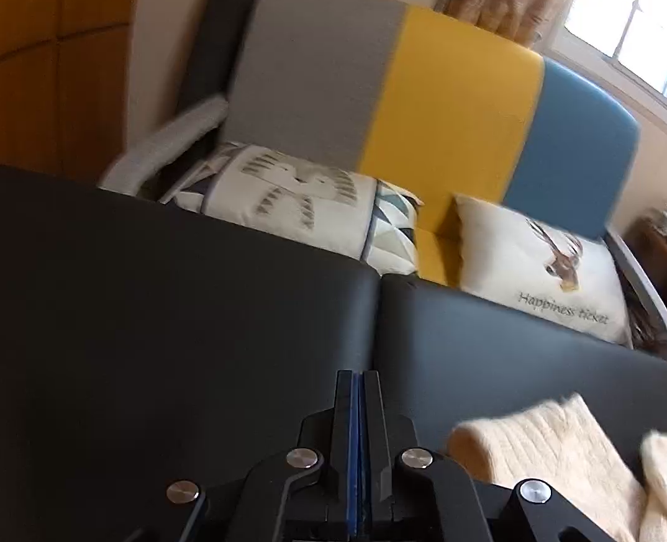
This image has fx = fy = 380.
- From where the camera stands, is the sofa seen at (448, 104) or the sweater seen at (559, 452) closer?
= sweater
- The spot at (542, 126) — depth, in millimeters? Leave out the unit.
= 876
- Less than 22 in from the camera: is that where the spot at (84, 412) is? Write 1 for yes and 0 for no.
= 1
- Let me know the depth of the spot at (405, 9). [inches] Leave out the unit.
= 32.6
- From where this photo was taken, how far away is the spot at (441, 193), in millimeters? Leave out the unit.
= 998
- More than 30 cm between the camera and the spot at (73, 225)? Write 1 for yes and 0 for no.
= 1
